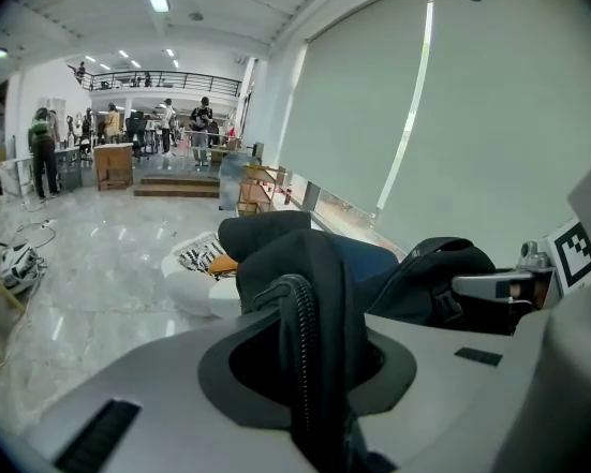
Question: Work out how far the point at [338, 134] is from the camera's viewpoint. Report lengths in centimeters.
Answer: 107.6 centimeters.

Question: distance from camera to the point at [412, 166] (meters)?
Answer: It's roughly 0.653 meters from the lens.

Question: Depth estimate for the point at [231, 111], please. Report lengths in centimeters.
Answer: 562.2 centimeters or so.

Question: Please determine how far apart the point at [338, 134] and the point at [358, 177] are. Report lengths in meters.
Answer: Roughly 0.425 meters.

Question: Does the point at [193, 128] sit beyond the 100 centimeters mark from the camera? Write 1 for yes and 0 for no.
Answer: 1

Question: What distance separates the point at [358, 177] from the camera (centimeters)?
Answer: Roughly 95.1 centimeters.

